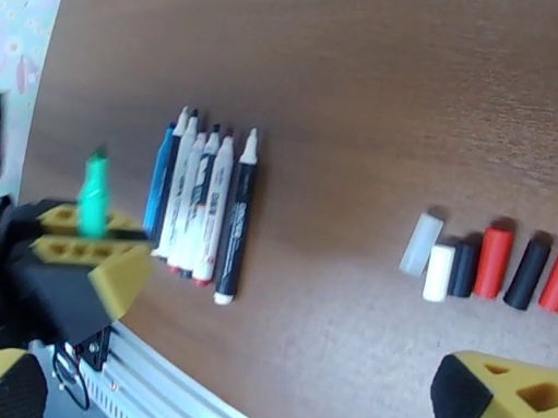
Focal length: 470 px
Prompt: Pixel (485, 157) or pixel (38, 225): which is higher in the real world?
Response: pixel (38, 225)

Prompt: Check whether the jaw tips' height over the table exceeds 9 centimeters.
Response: yes

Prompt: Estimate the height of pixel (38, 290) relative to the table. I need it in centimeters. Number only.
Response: 18.3

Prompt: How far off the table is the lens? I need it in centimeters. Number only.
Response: 27.5

